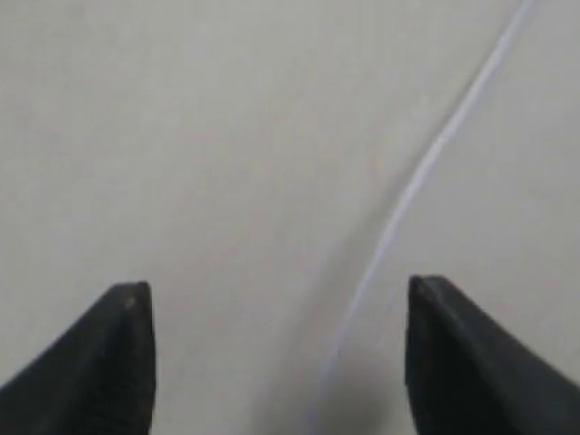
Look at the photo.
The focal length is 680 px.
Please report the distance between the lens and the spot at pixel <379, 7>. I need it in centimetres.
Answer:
Looks like 13.4 centimetres.
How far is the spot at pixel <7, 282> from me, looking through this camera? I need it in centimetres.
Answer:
Somewhere near 13.6 centimetres.
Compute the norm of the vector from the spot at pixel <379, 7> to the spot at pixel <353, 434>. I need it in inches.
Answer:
Roughly 3.3 inches in a straight line.
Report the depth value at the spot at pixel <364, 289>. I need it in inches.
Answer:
5.4 inches or so.
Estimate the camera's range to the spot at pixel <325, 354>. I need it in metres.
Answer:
It's roughly 0.138 metres from the lens.
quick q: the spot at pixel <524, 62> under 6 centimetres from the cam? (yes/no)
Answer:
No.
